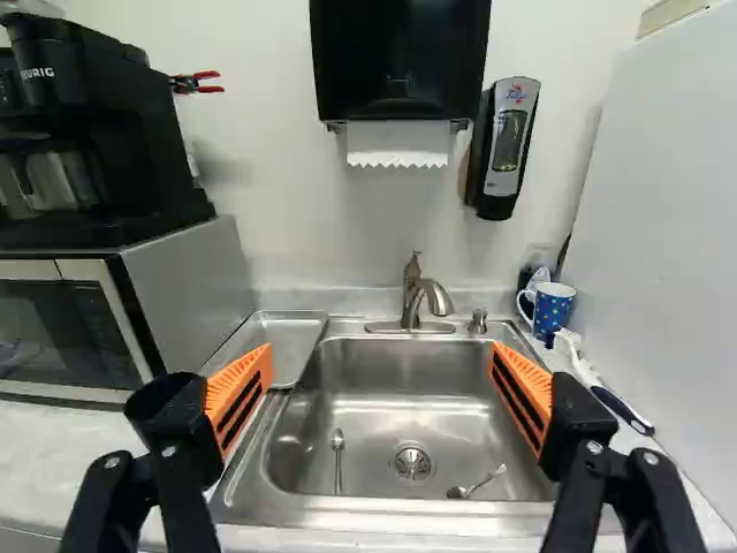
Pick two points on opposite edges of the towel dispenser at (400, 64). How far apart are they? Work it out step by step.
Real size ≈ 29.1 cm
Edge pixels: (313, 64), (484, 64)
Size in the image = 484 − 313 = 171 px
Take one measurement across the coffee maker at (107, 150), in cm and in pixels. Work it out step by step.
Real size ≈ 33.1 cm
Edge pixels: (107, 36), (107, 245)
Size in the image = 245 − 36 = 209 px
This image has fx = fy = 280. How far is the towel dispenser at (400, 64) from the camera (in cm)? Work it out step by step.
Depth = focal length × real size ÷ size in the image = 280 × 29.1 ÷ 171 = 47.6 cm
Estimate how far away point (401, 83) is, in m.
0.472
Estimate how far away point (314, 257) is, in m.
0.845
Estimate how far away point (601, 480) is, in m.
0.093
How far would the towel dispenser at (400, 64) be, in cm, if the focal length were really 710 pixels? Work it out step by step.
Depth = focal length × real size ÷ size in the image = 710 × 29.1 ÷ 171 = 120.8 cm
